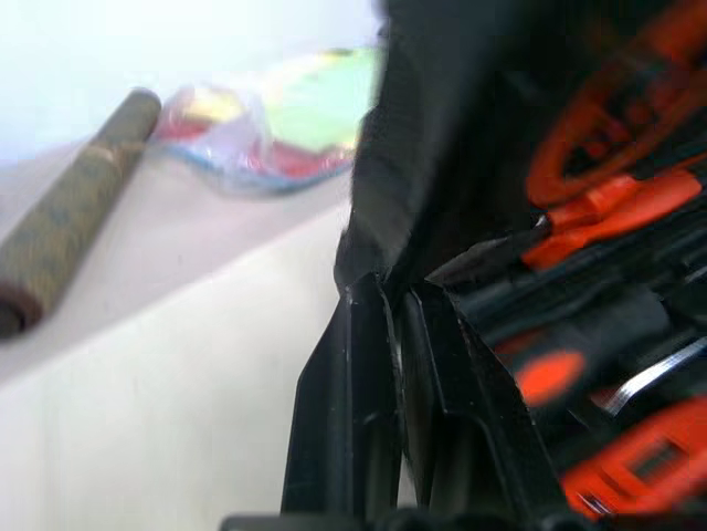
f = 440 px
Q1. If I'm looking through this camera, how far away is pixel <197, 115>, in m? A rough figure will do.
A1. 0.42 meters

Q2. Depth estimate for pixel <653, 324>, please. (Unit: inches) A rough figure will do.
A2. 6 inches

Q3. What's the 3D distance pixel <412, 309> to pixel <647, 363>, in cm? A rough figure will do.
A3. 11 centimeters

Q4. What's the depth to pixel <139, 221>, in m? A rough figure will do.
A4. 0.31 meters

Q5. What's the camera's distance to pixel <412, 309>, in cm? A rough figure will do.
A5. 8 centimeters

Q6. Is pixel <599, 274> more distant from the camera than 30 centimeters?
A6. no

